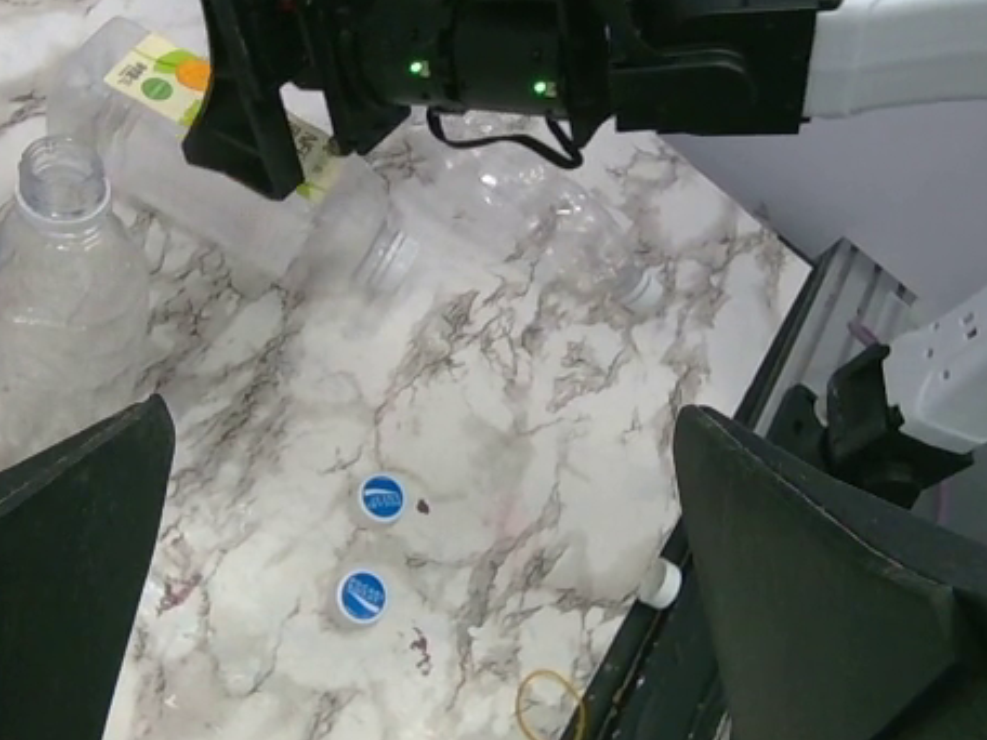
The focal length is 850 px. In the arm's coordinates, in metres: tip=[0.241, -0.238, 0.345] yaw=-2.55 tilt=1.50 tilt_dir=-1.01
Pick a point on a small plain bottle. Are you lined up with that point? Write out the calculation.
Small plain bottle: pixel (66, 275)
Where the gripper would land if lowered straight down: (178, 736)
Error right in the picture ≈ -0.085 m
Error up in the picture ≈ 0.122 m
Picture right, in the arm's axes = (cos(yaw), sin(yaw)) = (cos(-2.55), sin(-2.55)) = (-0.830, -0.558)
Picture up, in the arm's axes = (-sin(yaw), cos(yaw)) = (0.558, -0.830)
Move = error right × picture right + error up × picture up = -0.085 × (-0.830, -0.558) + 0.122 × (0.558, -0.830) = (0.139, -0.054) m
Target = tip + move = (0.241, -0.238) + (0.139, -0.054) = (0.380, -0.292) m
Distance to move = √(0.139² + (-0.054)²) = 0.149 m
Lined up (within 0.02 m)? 0.149 ≥ 0.02, so no
